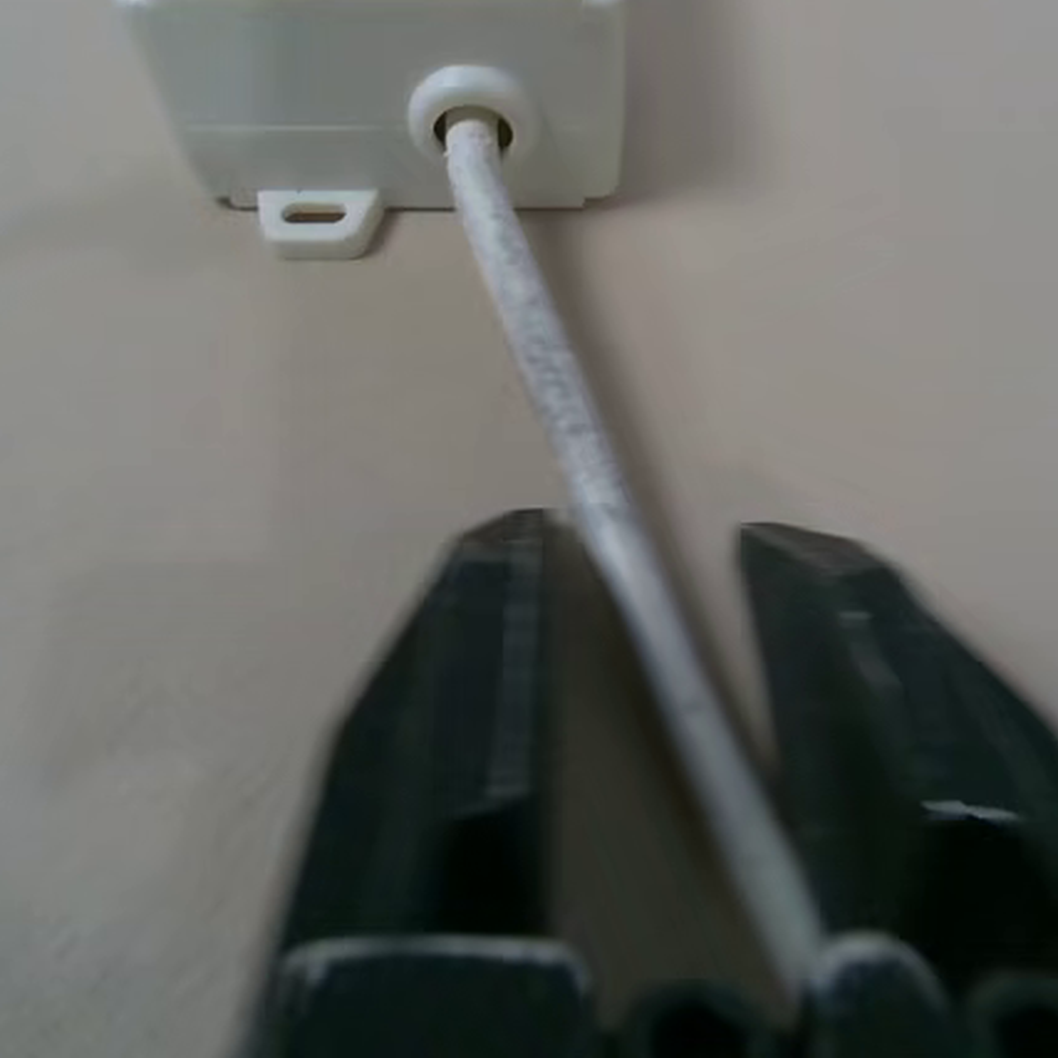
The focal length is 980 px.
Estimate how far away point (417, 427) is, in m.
0.131
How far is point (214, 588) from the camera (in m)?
0.119
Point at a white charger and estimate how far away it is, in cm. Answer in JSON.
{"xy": [315, 11], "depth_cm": 11.9}
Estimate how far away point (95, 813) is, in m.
0.106
